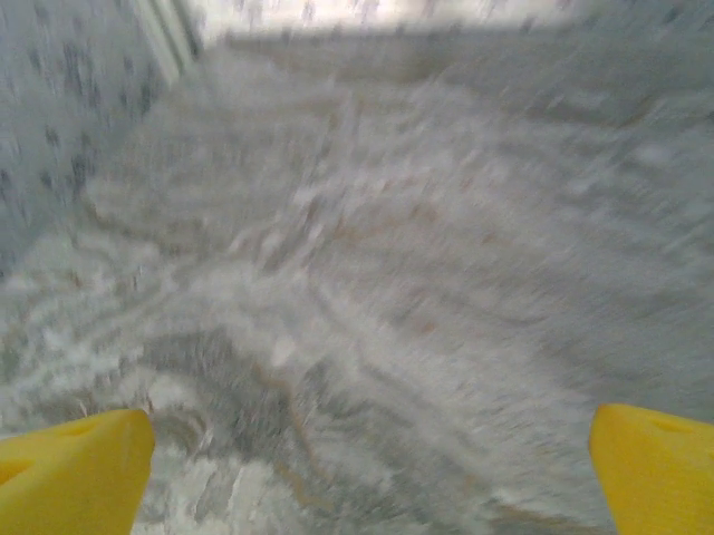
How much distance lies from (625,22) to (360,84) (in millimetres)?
234

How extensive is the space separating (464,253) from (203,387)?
0.463 feet

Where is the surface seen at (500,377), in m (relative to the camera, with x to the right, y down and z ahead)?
(0.057, 0.045, 0.182)

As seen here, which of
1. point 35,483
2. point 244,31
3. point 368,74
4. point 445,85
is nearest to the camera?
point 35,483

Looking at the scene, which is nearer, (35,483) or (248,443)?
(35,483)

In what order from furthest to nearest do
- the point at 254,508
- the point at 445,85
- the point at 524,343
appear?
the point at 445,85, the point at 524,343, the point at 254,508

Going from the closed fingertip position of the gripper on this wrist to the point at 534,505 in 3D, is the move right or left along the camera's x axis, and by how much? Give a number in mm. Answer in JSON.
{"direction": "right", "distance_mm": 59}

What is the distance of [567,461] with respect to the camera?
0.519ft

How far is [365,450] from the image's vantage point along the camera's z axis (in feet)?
0.554

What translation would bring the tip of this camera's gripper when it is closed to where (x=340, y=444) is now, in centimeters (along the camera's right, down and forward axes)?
(-1.0, 3.4, 7.9)

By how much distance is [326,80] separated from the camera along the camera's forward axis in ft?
1.173

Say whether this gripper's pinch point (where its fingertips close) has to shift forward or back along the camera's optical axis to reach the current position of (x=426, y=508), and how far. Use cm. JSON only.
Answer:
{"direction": "forward", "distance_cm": 6.1}

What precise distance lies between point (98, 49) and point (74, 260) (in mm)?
220

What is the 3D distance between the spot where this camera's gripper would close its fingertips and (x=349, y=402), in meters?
0.092

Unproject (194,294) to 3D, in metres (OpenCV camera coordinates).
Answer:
(-0.088, 0.014, 0.229)

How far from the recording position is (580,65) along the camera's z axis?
1.077 feet

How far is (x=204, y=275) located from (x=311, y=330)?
0.073 metres

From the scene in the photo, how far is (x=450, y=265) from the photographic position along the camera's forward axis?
0.726 ft

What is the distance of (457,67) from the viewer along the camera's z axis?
1.140 feet

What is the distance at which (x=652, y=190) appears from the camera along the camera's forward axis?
23.8cm

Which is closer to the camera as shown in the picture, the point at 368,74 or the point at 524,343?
the point at 524,343

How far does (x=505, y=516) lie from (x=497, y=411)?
3.7 centimetres

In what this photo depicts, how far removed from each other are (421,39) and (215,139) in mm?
205

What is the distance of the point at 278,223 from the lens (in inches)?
10.09

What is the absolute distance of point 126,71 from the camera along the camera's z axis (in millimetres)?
400

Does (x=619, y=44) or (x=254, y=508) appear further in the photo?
(x=619, y=44)

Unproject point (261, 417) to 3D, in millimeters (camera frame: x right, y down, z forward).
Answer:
(-42, 62, 182)
